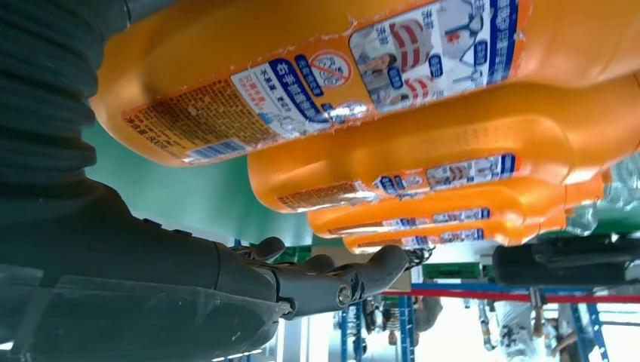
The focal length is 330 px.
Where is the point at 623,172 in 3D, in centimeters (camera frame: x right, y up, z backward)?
(25.2, 1.1, -26.6)

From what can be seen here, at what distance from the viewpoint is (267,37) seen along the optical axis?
0.364 feet

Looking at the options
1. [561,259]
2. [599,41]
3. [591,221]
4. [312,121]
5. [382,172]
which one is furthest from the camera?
[561,259]

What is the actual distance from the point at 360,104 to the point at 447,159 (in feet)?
0.29

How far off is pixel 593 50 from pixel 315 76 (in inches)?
3.62

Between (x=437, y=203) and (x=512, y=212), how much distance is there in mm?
66

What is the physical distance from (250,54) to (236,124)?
0.04 m

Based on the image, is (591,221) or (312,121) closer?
(312,121)

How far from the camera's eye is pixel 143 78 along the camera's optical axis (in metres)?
0.13

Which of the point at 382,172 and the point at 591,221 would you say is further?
the point at 591,221

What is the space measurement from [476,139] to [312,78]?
0.12 m

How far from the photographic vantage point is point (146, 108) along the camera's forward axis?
0.454 feet

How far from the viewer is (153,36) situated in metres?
0.12

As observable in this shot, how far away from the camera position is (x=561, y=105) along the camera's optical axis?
0.17 m

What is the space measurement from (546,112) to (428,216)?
0.519ft

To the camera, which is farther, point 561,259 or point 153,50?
point 561,259

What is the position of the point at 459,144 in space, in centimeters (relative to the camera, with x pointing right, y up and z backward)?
(8.3, 2.4, -19.0)

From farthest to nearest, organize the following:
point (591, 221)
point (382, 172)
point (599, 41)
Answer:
1. point (591, 221)
2. point (382, 172)
3. point (599, 41)

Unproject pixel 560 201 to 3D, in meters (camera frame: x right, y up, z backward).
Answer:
(0.210, -0.015, -0.280)

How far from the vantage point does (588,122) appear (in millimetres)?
168

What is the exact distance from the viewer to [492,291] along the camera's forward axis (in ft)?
6.88

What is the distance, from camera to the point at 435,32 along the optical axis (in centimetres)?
10.4

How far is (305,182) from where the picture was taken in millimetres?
231
